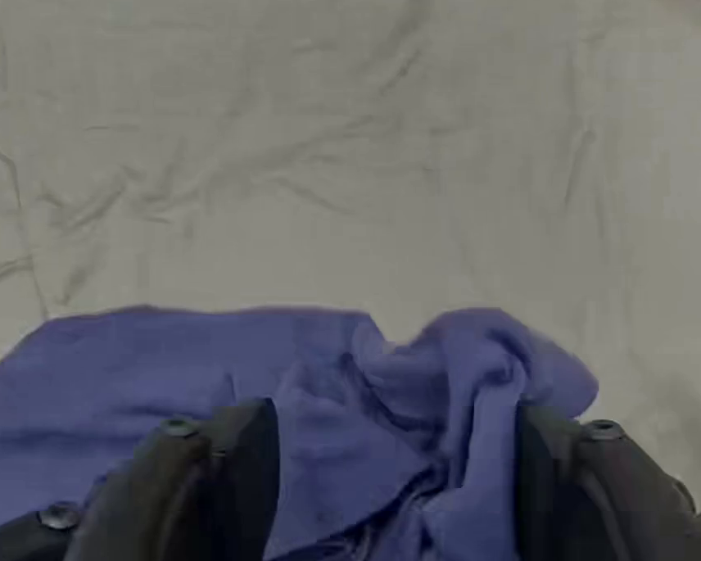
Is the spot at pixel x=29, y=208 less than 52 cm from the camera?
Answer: Yes.
